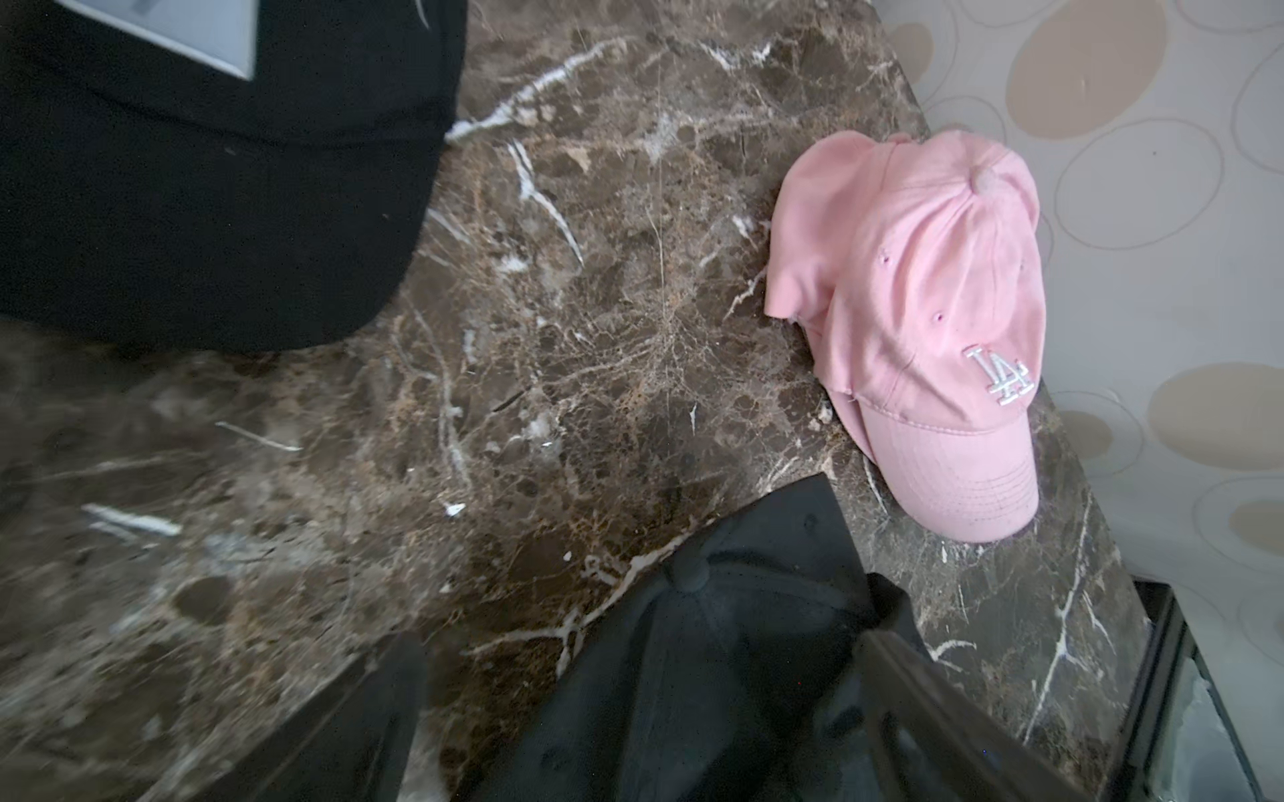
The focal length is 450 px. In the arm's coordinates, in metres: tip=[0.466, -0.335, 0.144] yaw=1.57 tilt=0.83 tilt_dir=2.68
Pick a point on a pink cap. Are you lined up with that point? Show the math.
Pink cap: at (903, 269)
Where the gripper would land if lowered straight down: (515, 583)
Gap right in the image ~ 0.193 m
Gap up in the image ~ 0.156 m
Image right, in the arm's axes = (cos(yaw), sin(yaw)) = (cos(1.57), sin(1.57)) = (0.001, 1.000)
Image up, in the arm's axes = (-sin(yaw), cos(yaw)) = (-1.000, 0.001)
Move = gap right * image right + gap up * image up = 0.193 * (0.001, 1.000) + 0.156 * (-1.000, 0.001) = (-0.156, 0.193) m
New position = tip + move = (0.466, -0.335) + (-0.156, 0.193) = (0.310, -0.142) m
Distance to move = sqrt((-0.156)**2 + 0.193**2) = 0.248 m
Lined up (within 0.02 m)? 0.248 >= 0.02, so no
